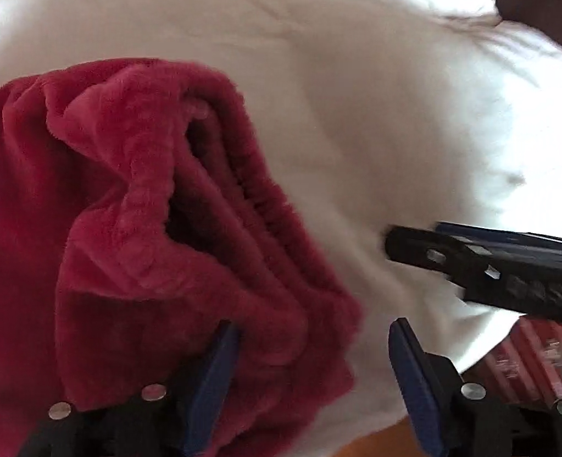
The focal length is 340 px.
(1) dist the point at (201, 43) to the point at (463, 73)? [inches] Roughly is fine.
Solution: 12 in
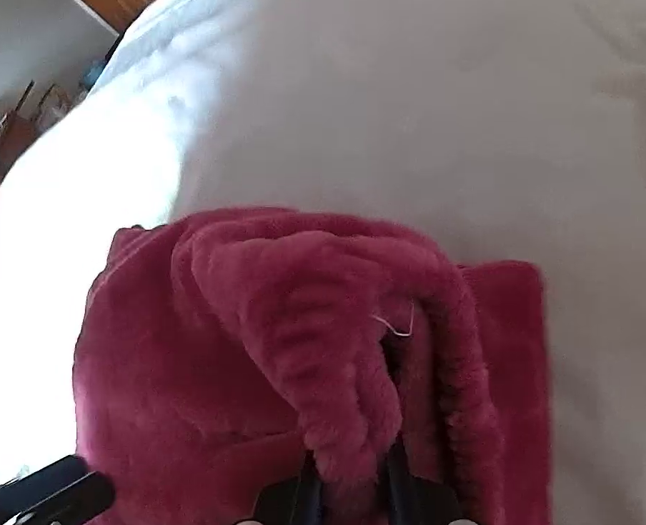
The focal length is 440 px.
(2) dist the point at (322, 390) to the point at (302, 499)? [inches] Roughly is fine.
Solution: 1 in
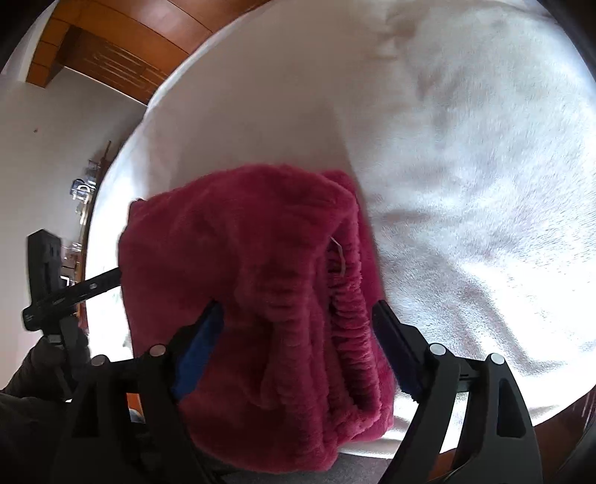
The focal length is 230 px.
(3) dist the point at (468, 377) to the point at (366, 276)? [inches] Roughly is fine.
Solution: 4 in
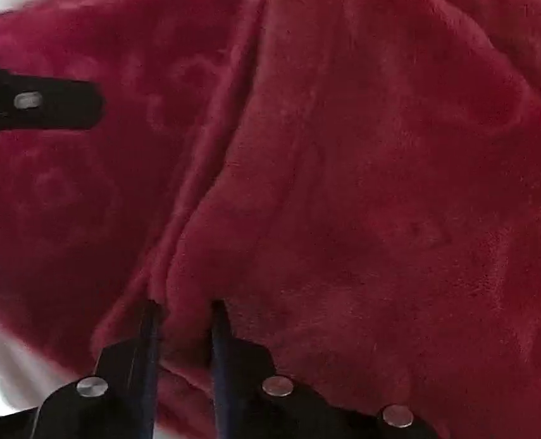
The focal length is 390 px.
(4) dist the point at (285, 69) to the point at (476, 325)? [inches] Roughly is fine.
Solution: 5 in
